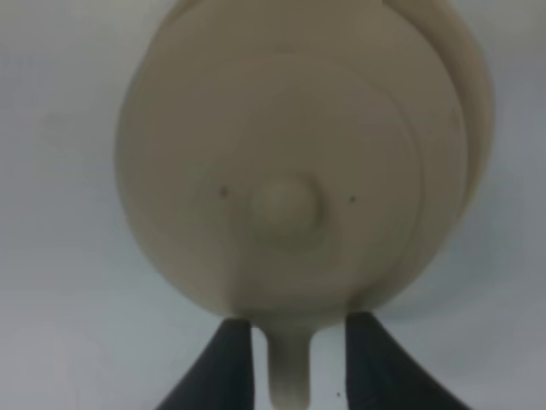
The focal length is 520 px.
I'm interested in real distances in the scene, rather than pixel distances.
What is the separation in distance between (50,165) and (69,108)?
0.073 ft

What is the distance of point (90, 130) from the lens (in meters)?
0.180

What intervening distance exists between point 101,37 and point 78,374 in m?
0.132

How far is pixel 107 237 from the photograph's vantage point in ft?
0.630

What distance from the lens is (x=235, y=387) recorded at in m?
0.090

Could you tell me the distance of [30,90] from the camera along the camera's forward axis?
0.176 meters

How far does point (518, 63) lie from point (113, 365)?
0.182m

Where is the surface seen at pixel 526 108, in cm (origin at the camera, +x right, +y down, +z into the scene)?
(7.8, -3.0, 16.3)

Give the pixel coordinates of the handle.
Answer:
[290,379]

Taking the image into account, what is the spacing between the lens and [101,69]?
17.2cm

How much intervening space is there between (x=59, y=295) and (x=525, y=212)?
171 mm

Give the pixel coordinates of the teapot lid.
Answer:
(290, 171)

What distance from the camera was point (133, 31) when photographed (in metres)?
0.167

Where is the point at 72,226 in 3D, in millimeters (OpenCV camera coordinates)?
(-74, 8, 192)

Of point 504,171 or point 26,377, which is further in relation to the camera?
point 26,377

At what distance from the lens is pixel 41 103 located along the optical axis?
0.178 m

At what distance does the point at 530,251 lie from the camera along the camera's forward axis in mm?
176

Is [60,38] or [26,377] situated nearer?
[60,38]

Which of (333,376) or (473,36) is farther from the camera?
(333,376)
